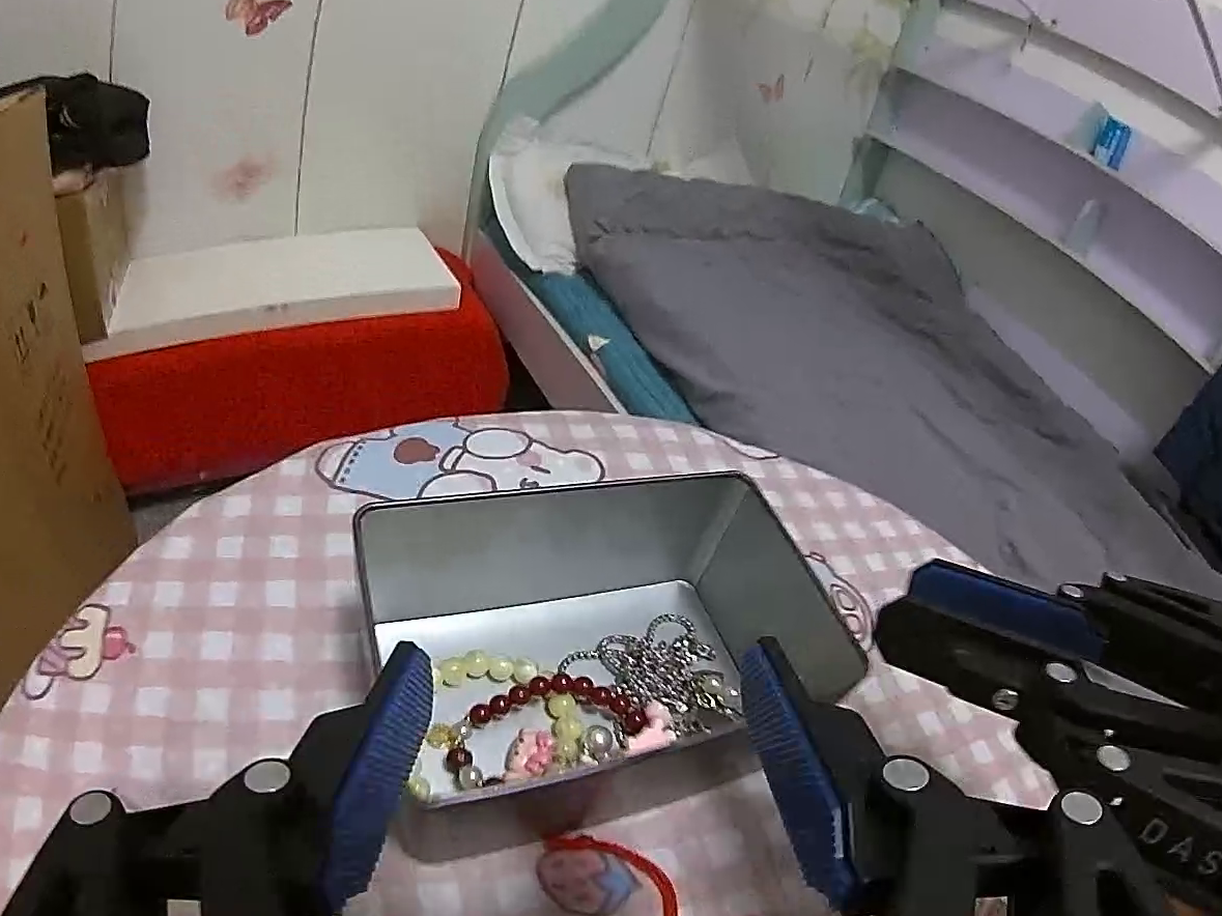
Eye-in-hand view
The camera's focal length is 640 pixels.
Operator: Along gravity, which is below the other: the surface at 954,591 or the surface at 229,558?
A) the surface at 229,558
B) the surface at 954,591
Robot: A
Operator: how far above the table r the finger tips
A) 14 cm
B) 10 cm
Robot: B
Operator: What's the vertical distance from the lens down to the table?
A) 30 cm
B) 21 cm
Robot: B
